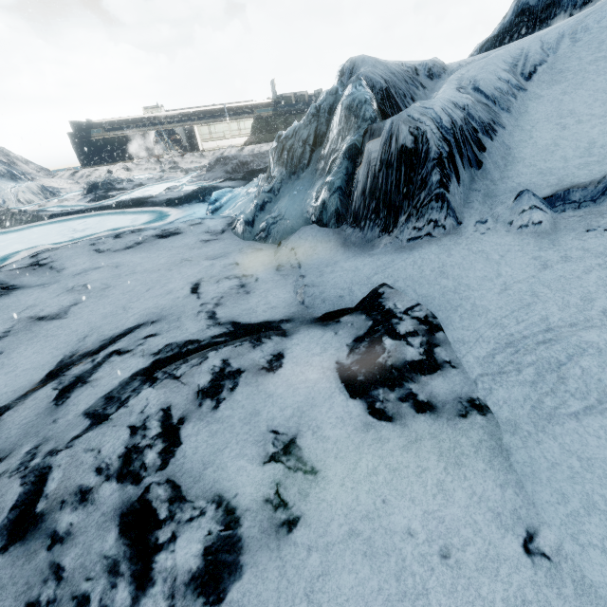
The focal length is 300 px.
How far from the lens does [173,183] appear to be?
25828 millimetres

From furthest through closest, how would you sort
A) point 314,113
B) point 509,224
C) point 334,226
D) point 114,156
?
point 114,156, point 314,113, point 334,226, point 509,224

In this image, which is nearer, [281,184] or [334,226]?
[334,226]

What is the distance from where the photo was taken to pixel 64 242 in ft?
46.5

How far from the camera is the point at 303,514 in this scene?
9.76 ft

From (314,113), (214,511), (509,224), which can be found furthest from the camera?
(314,113)

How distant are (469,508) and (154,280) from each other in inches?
339

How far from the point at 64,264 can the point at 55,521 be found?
10.4 meters

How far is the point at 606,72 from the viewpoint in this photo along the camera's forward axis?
7.21m

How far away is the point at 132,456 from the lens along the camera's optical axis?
3.47 meters

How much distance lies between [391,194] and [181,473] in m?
6.60

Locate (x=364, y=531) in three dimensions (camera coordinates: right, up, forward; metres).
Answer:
(0.57, -2.13, 2.84)

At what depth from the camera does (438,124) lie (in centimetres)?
640

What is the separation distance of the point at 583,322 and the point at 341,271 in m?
4.21

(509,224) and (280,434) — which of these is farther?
(509,224)

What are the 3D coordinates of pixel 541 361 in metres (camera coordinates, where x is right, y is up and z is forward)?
(2.91, -0.71, 3.71)

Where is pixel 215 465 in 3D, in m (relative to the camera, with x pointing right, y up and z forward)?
(-0.97, -1.79, 3.36)

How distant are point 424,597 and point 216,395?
295 cm

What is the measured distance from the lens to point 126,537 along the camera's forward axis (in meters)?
2.86

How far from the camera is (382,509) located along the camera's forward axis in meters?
2.97

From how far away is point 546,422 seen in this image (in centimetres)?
327

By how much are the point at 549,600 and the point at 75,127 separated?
1983 inches

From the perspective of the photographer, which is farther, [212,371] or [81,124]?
[81,124]
